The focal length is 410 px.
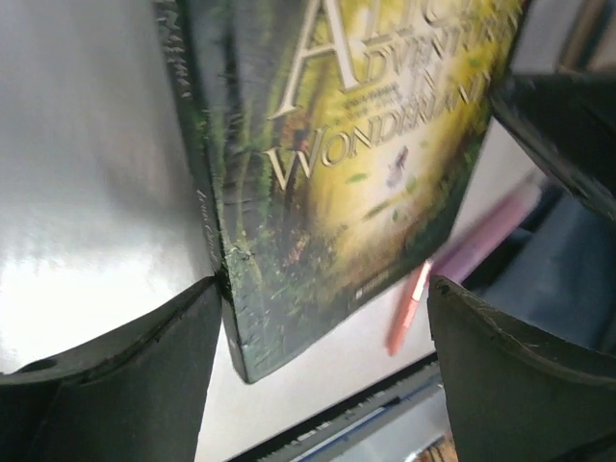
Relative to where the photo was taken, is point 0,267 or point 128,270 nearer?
point 0,267

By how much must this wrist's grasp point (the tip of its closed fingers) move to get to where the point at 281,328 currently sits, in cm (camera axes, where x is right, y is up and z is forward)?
(-1.8, -2.4, 3.0)

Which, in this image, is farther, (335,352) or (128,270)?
(335,352)

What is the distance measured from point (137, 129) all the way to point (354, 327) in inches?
8.65

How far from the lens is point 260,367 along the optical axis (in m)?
0.19

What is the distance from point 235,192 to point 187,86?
0.03 meters

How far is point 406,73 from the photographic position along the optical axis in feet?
0.45

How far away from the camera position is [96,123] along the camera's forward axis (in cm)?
11.2

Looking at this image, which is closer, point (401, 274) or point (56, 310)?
point (56, 310)

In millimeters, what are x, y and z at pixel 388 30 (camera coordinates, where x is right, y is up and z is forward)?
(24, 60, 122)

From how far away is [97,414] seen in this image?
0.227 feet

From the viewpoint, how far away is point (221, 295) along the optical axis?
0.15 meters

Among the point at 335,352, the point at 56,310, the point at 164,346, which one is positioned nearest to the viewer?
the point at 164,346

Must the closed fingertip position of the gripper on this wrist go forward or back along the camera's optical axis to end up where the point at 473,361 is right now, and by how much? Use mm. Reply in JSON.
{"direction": "back", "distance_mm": 50}

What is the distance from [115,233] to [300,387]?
219mm

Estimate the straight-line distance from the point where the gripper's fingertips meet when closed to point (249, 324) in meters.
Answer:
0.04

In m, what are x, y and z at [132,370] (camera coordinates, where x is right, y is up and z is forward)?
(-0.033, -0.027, 0.080)

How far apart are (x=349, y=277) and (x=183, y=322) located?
0.10m

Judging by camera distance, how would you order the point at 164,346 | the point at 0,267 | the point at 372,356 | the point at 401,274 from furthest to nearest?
1. the point at 372,356
2. the point at 401,274
3. the point at 0,267
4. the point at 164,346

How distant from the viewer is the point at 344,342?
0.996 ft

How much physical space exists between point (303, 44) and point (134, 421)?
95 millimetres

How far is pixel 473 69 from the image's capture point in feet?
0.53

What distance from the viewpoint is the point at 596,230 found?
1.097 feet

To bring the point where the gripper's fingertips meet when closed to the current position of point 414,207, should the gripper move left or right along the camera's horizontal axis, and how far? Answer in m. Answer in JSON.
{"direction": "right", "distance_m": 0.044}

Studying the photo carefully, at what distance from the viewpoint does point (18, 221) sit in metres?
0.12

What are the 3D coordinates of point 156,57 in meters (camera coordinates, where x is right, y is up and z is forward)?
(-0.039, 0.045, 0.110)
